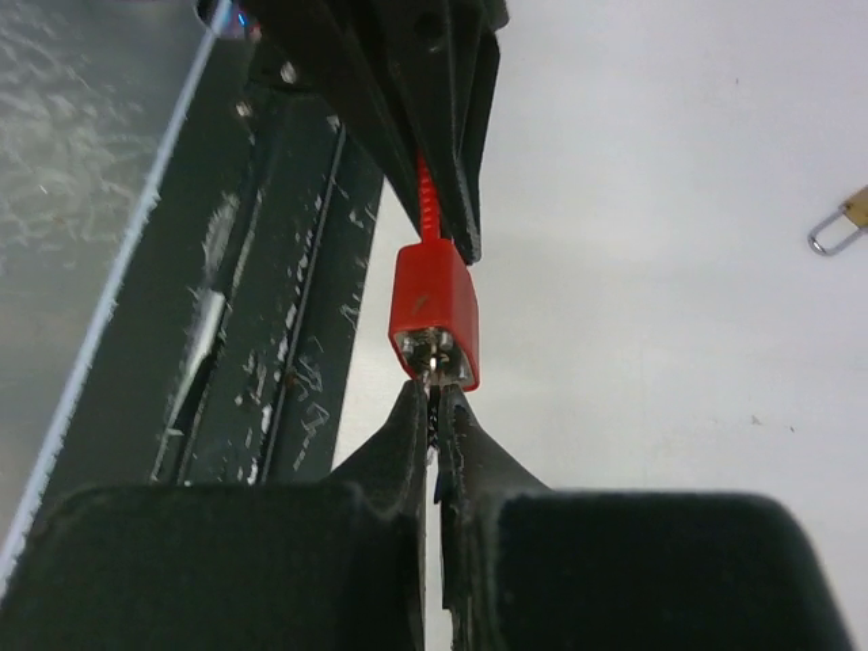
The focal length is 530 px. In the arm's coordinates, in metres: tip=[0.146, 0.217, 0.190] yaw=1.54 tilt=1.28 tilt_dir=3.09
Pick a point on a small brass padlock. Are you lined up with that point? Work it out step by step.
Small brass padlock: pixel (845, 210)
Going straight down, the gripper lands at: (422, 484)
Offset right in the image ~ 0.324 m
Offset up in the image ~ 0.204 m
Image right, in the arm's axes = (cos(yaw), sin(yaw)) = (cos(1.54), sin(1.54)) = (0.031, 1.000)
Image up, in the arm's axes = (-sin(yaw), cos(yaw)) = (-1.000, 0.031)
Move = offset right * image right + offset up * image up = 0.324 * (0.031, 1.000) + 0.204 * (-1.000, 0.031) = (-0.194, 0.330) m
Target = tip + move = (0.146, 0.217) + (-0.194, 0.330) = (-0.048, 0.547) m
Length of the move = sqrt((-0.194)**2 + 0.330**2) = 0.383 m
Lined up (within 0.02 m)? 0.383 >= 0.02, so no
